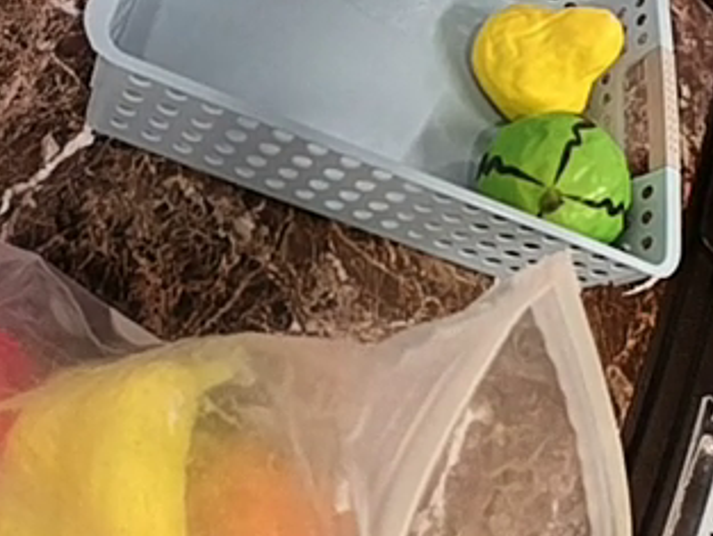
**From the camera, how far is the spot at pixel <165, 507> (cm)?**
18.0

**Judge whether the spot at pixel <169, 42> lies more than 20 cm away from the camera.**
yep

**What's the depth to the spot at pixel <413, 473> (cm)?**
9.9

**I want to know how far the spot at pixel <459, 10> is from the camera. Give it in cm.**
45.4

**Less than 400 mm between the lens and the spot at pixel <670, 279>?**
nope

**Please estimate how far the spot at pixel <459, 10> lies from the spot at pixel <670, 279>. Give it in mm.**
220

